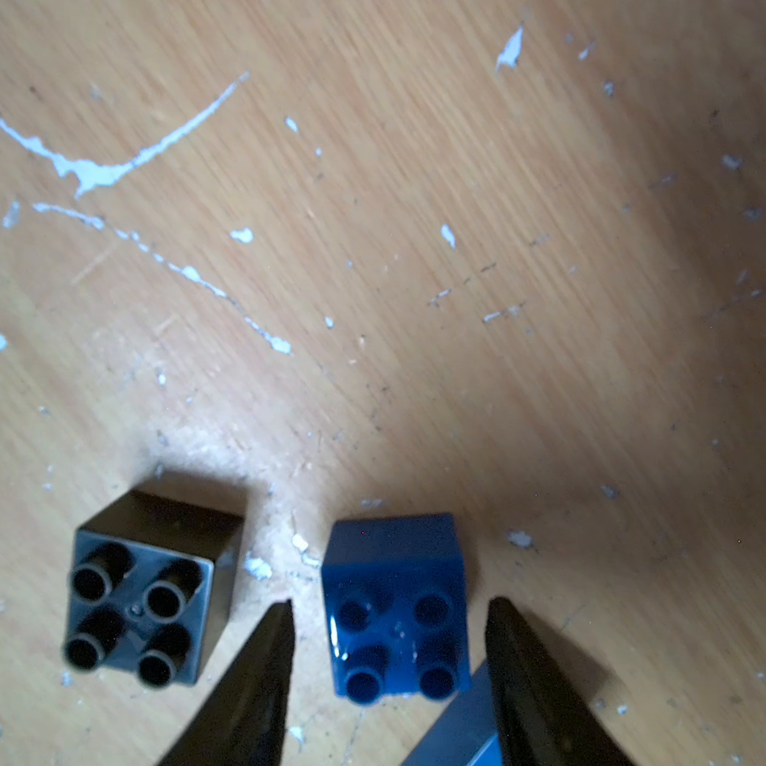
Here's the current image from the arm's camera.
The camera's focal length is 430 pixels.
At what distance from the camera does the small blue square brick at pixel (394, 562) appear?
Approximately 92mm
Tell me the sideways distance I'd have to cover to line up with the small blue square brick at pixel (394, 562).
3mm to the right
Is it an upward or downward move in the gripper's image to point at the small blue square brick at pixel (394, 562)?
Up
